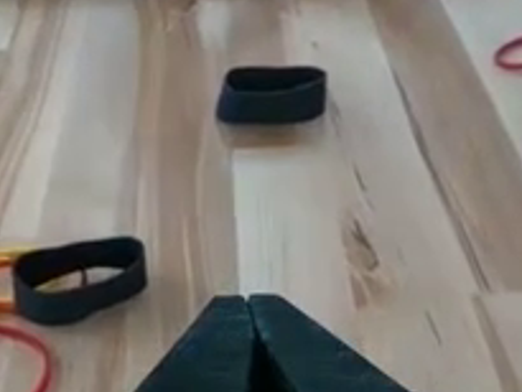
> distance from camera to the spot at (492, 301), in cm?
32.5 centimetres
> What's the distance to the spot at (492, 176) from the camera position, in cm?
38.3 centimetres
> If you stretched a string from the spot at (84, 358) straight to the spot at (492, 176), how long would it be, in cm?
19.9 centimetres
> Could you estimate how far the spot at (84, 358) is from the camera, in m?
0.305 metres
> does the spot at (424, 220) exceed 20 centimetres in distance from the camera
yes
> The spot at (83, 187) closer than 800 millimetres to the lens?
yes
